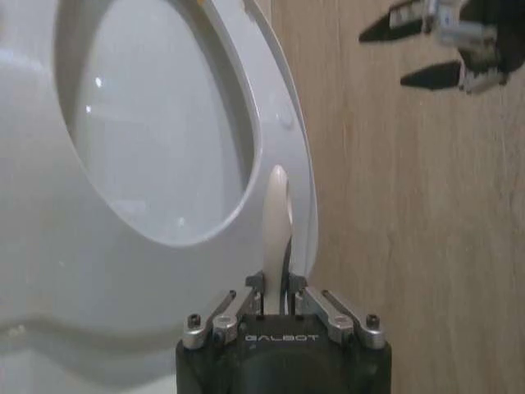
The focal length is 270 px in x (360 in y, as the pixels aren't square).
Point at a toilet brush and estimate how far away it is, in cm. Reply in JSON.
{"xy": [276, 215], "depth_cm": 18.5}
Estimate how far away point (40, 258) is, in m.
0.167
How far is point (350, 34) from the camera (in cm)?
66.7
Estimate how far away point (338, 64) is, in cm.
69.1
